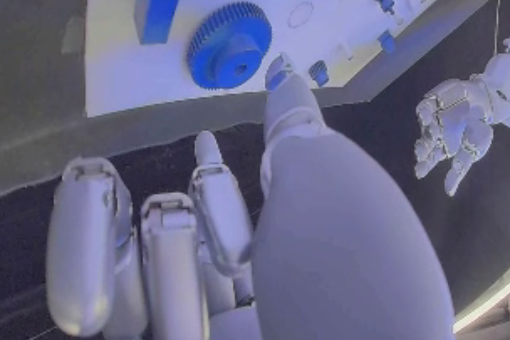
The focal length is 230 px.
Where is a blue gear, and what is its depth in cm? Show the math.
Position in the image: (230, 46)
Edges: (208, 88), (250, 4)
Span in the image = √((250 - 208)² + (88 - 4)²) = 94 px
Real span ≈ 5.5 cm
Distance from the camera = focal length × real span / span in the image = 230 × 5.5 / 94 = 13.5 cm
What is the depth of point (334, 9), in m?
0.179
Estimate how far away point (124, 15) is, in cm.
8.7
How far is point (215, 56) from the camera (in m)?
0.131
